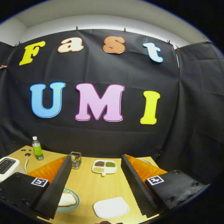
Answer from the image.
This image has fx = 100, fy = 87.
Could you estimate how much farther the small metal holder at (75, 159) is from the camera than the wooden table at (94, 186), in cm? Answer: 15.5 centimeters
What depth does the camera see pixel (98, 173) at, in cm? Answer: 51.6 centimeters
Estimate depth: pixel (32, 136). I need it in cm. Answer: 68.9 centimeters
